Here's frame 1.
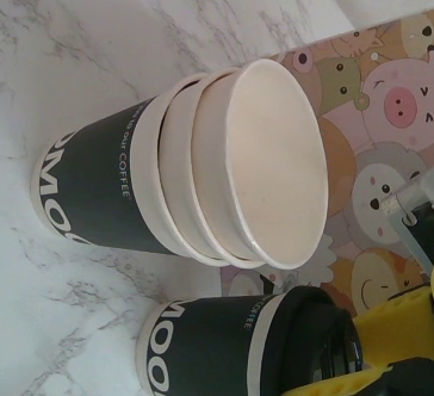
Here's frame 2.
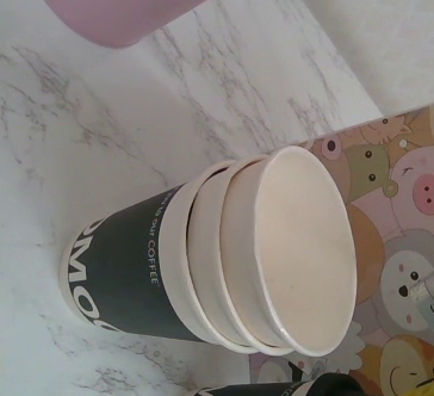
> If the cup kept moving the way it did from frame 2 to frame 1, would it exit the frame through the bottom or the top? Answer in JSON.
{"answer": "the top"}
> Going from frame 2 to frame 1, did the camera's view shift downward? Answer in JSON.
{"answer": "yes"}
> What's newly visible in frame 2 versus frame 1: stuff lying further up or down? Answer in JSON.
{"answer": "up"}
